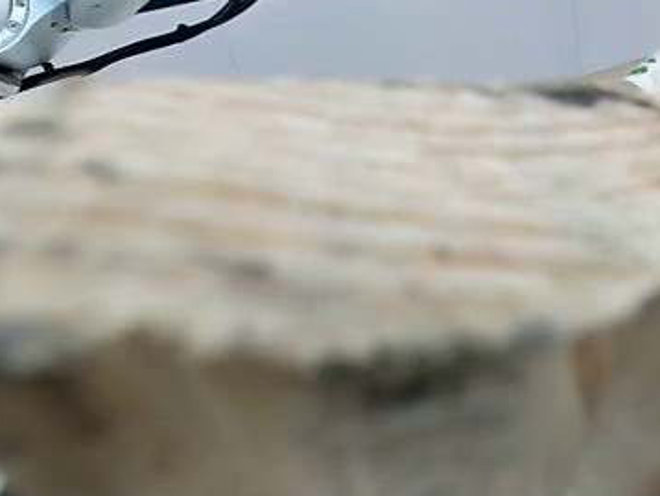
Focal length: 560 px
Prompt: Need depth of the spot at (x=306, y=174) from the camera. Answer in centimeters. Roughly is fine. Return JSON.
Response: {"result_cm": 5}

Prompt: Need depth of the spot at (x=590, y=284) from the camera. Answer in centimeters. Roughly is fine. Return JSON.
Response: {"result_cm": 4}

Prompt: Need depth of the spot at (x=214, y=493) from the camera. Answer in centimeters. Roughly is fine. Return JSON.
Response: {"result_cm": 5}

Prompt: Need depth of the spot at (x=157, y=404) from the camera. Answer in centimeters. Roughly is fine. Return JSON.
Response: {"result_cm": 4}

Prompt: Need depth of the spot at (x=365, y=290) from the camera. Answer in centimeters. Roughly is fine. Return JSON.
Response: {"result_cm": 4}

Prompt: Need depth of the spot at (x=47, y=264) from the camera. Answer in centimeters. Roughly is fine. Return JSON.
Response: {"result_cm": 5}

